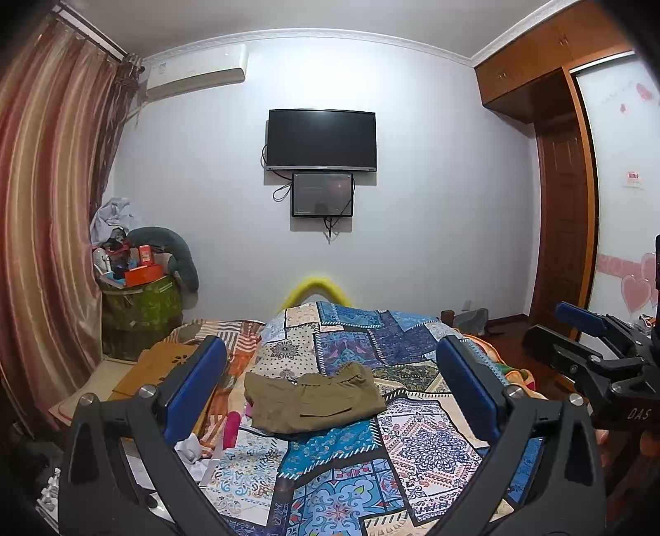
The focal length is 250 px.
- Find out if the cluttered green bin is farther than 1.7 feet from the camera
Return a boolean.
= True
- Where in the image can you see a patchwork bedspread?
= (417, 445)
